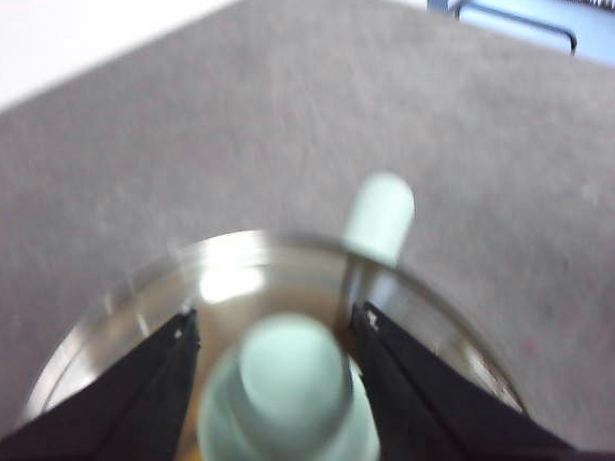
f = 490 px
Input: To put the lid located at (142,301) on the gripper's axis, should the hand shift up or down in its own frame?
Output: down
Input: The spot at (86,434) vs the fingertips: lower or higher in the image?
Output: lower
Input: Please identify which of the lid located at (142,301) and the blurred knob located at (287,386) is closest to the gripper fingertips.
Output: the blurred knob
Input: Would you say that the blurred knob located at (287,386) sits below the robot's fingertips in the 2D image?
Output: yes
